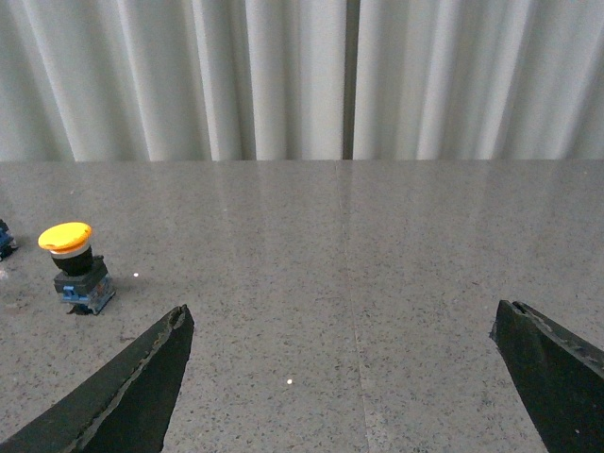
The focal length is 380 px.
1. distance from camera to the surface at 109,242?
The depth is 44.0 centimetres.
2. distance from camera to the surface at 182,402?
The depth is 25.6 centimetres.
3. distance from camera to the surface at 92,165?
The depth is 67.5 centimetres.
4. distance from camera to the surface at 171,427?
The depth is 24.1 centimetres.
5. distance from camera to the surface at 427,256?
The depth is 40.7 centimetres.
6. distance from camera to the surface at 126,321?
The depth is 32.5 centimetres.
